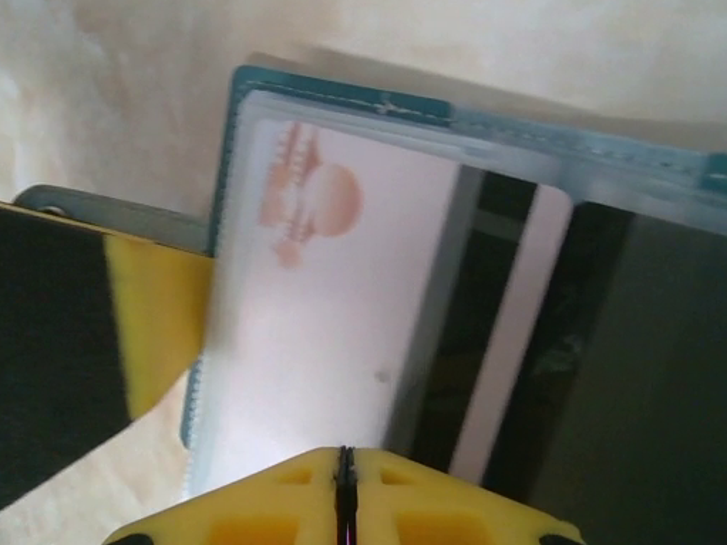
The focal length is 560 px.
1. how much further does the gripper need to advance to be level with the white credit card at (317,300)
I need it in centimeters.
2.1 cm
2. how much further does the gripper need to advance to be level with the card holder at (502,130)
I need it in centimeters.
2.5 cm
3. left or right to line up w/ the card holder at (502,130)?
right
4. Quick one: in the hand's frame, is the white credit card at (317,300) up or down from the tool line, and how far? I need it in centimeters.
2.1 cm up
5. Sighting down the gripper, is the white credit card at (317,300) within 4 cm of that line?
yes
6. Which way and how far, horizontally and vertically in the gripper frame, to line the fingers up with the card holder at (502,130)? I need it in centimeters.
2.6 cm right / 5.2 cm up
